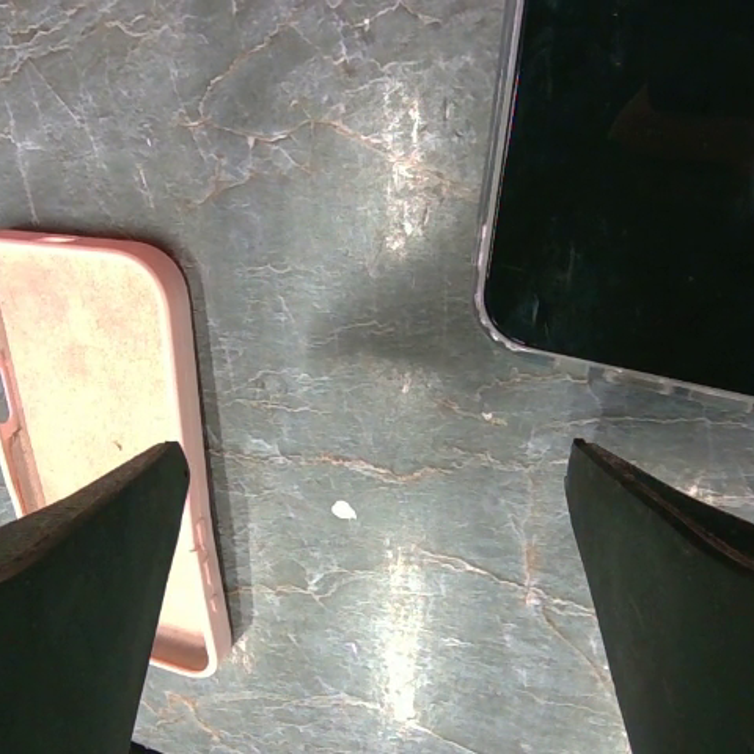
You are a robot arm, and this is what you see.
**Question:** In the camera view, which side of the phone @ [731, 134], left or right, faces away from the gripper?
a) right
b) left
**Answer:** a)

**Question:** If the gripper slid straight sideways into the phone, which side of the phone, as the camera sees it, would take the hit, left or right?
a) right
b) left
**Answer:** b)

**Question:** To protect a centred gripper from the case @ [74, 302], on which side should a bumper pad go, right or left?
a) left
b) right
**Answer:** a)

